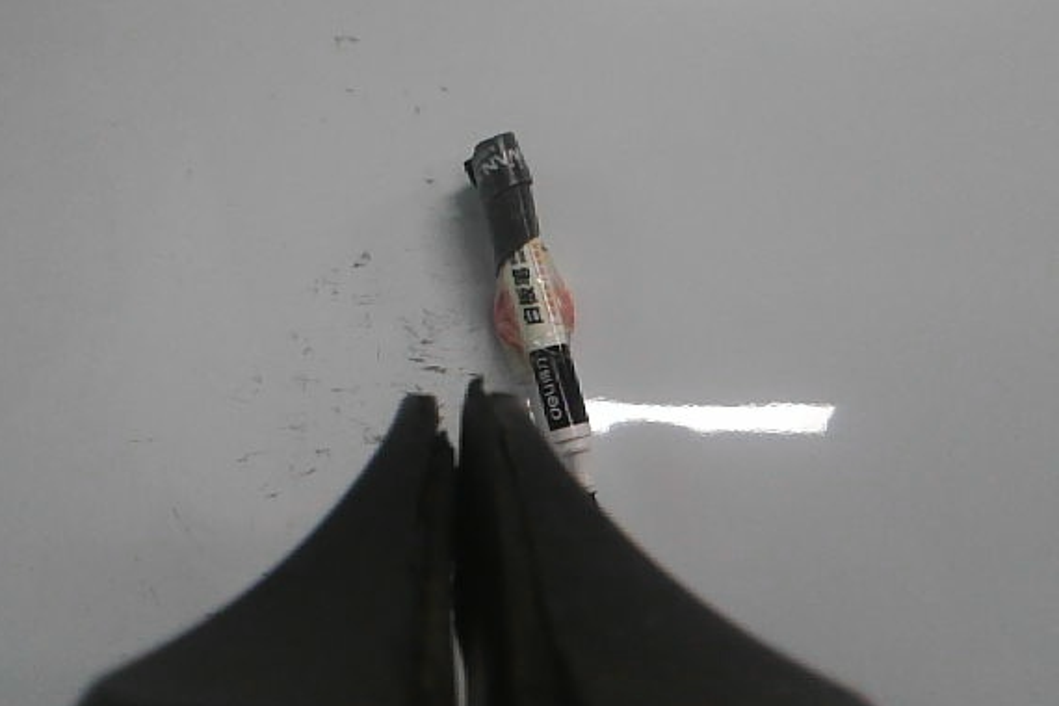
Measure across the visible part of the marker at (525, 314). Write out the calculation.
Real span: about 2.9 cm
Opposite edges: (494, 321), (572, 306)
Span in the image = sqrt((572 - 494)^2 + (321 - 306)^2) = 79 px
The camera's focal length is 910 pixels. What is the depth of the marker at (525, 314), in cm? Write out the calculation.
Depth = focal length * real span / span in the image = 910 * 2.9 / 79 = 33.4 cm
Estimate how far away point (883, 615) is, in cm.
31.9
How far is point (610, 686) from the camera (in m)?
0.059
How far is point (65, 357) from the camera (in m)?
0.340
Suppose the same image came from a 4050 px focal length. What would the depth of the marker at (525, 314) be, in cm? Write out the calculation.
Depth = focal length * real span / span in the image = 4050 * 2.9 / 79 = 148.7 cm
